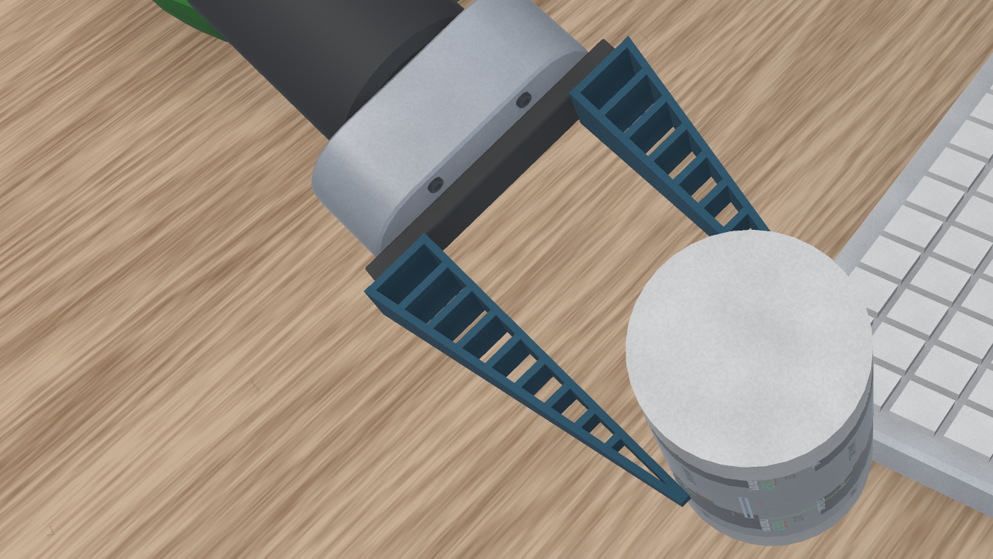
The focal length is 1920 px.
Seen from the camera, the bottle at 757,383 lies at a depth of 17.1 inches.
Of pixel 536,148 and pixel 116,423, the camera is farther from pixel 116,423.
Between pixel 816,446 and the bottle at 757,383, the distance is 0.8 inches.
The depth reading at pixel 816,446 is 16.8 inches.
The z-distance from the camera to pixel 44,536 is 23.6 inches.
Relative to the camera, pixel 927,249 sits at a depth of 26.7 inches.
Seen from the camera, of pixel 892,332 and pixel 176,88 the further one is pixel 176,88.
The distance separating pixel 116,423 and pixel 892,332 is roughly 10.3 inches.
